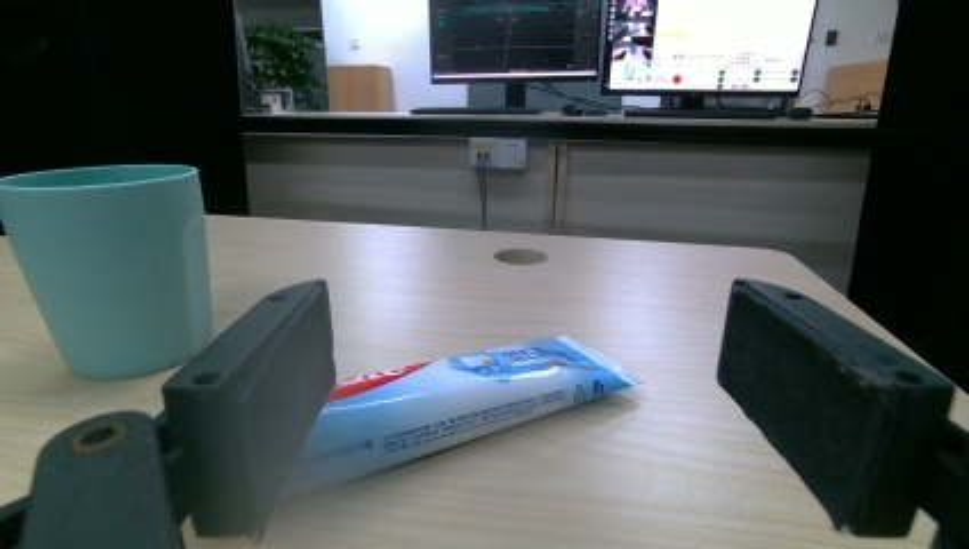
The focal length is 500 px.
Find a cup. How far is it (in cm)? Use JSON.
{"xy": [101, 223], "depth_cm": 22.5}
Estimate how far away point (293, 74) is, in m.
2.23
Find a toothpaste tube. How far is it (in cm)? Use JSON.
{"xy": [405, 412], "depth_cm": 19.0}
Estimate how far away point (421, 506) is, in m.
0.18
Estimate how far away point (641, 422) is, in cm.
22.4
